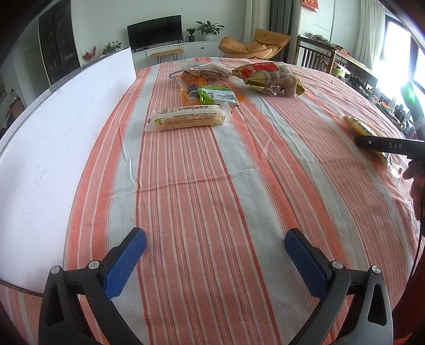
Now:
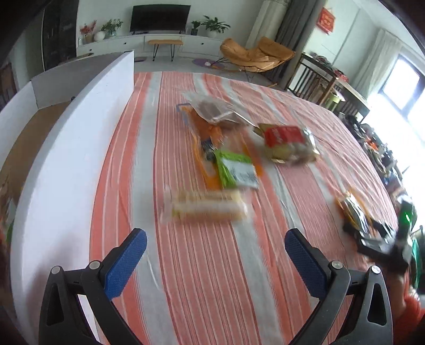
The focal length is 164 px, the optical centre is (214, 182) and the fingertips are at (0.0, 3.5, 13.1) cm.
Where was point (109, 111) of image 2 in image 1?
[113, 84]
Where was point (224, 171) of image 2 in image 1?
[202, 93]
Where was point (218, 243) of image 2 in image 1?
[196, 141]
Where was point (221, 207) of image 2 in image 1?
[197, 111]
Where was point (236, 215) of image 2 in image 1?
[214, 118]
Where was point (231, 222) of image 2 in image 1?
[211, 126]
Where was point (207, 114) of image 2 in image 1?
[189, 68]
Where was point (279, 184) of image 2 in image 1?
[263, 105]
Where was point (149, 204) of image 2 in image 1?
[140, 126]
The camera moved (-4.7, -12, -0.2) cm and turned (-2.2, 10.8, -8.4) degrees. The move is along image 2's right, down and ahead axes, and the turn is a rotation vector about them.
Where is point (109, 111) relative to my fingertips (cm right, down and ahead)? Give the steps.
Same point in image 1: (113, 84)
Lens distortion: too large to triangulate
Estimated depth ≈ 17.7 cm
Right of the camera ≈ -14.6 cm
Down from the camera ≈ -9.8 cm
Offset = (right, down, depth) − fingertips = (-14.6, -9.8, 17.7) − (0.0, 3.5, 13.1) = (-14.6, -13.3, 4.6) cm
If I closed now, would that point be between the fingertips? no
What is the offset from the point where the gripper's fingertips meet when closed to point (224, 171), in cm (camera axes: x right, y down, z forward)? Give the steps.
Same point in image 1: (202, 93)
Lens distortion: too large to triangulate
Estimated depth ≈ 19.3 cm
Right of the camera = (x − centre x) × depth ÷ focal length = (224 − 214) × 19.3 ÷ 164 = 1.2 cm
Down from the camera = (y − centre y) × depth ÷ focal length = (171 − 182) × 19.3 ÷ 164 = -1.3 cm
Offset = (right, down, depth) − fingertips = (1.2, -1.3, 19.3) − (0.0, 3.5, 13.1) = (1.2, -4.8, 6.2) cm
If I closed now, would that point be between the fingertips? no
